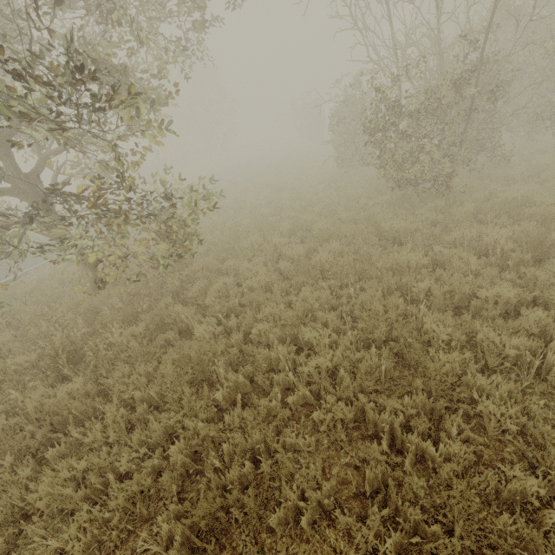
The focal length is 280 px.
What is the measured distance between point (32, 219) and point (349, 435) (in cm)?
598

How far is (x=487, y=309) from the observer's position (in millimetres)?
4547

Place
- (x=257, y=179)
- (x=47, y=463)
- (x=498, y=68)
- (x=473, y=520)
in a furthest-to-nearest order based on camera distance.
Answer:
(x=257, y=179) > (x=498, y=68) > (x=47, y=463) > (x=473, y=520)

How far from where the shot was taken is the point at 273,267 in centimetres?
787

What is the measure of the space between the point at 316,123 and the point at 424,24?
28.2m

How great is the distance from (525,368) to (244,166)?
30.4m

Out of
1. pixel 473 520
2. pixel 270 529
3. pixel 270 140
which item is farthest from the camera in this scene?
pixel 270 140

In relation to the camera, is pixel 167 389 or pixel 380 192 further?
pixel 380 192

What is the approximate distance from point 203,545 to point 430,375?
2946mm

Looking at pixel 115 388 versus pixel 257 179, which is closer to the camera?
pixel 115 388

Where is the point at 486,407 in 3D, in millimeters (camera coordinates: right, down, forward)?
(2313, 1438, 3078)

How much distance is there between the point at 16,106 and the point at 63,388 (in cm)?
406

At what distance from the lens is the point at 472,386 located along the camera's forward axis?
3420 mm

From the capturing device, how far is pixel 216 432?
11.2ft

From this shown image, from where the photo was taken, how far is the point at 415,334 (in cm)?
393

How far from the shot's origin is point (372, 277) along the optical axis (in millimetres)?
5941

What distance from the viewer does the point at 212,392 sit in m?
4.03

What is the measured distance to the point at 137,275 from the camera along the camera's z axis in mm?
6168

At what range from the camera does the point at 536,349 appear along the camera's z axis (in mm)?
3629

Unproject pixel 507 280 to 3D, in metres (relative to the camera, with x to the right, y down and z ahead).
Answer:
(4.21, 0.06, 5.08)

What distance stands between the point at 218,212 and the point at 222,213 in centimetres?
94

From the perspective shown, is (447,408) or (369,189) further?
(369,189)
